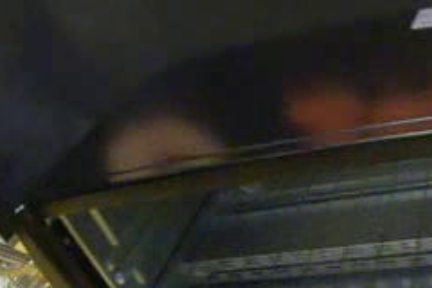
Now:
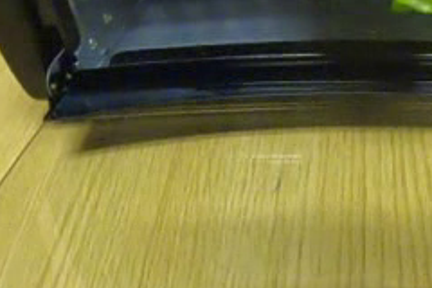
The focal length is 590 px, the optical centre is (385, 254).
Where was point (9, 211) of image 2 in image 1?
out of view
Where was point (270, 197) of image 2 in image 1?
out of view
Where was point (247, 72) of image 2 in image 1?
out of view
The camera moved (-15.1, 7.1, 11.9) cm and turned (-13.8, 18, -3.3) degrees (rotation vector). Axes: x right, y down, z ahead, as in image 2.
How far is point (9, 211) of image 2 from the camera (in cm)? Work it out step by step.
Match in image 1: out of view, so can't triangulate
Estimated depth ≈ 20.0 cm
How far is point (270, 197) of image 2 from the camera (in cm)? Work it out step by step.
Match in image 1: out of view, so can't triangulate
Estimated depth ≈ 20.8 cm
